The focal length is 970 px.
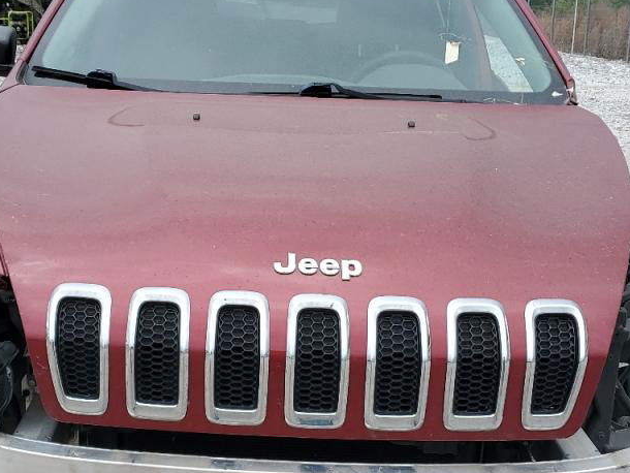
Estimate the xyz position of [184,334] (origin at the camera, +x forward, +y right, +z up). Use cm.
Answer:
(201, -27, -20)

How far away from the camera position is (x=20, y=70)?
10.9 feet

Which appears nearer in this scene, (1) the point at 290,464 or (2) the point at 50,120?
(1) the point at 290,464

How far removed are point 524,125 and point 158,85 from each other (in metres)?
1.19

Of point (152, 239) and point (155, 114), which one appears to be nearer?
point (152, 239)

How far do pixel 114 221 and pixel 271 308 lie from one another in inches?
19.1

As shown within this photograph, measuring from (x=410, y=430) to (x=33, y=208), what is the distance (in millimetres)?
1048

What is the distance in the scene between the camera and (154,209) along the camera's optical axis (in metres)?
2.33

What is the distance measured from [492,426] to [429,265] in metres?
0.38

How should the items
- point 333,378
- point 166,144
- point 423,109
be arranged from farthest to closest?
point 423,109
point 166,144
point 333,378

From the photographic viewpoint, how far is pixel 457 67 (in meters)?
3.57

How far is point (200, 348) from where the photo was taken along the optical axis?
6.57ft

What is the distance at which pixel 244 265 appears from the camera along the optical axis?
215cm

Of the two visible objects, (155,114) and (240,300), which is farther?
(155,114)

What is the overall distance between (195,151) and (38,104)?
651 mm

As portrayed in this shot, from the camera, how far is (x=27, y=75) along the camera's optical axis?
10.8 feet

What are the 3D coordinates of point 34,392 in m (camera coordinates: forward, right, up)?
(2.25, -0.67, -0.37)

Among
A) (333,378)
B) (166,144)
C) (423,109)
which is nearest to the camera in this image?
(333,378)

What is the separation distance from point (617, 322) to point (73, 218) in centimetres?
128

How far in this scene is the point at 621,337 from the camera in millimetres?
2225

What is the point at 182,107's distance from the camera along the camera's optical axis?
296 centimetres

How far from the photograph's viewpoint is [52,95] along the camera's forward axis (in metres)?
3.04

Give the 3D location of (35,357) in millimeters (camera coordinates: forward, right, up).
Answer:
(2044, -604, -262)
